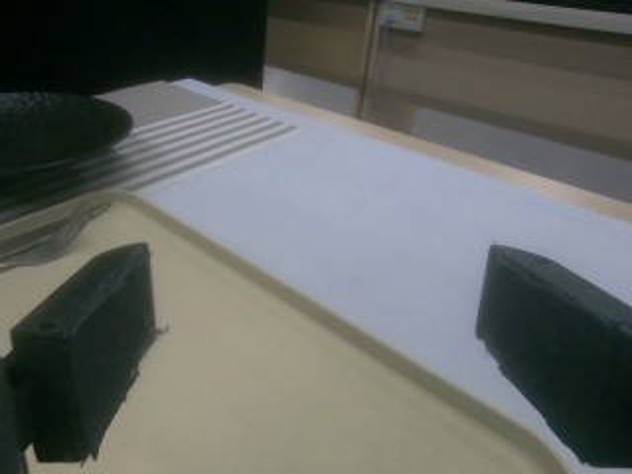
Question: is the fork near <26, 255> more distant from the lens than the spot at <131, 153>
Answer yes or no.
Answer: No.

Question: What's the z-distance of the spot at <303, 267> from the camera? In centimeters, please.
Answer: 32.2 cm.

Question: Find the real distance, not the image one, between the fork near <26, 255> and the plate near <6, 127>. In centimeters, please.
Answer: 19.7 cm.

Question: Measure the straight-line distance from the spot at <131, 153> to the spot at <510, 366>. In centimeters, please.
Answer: 43.3 cm.

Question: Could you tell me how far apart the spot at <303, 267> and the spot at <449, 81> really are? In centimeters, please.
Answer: 148.7 cm.

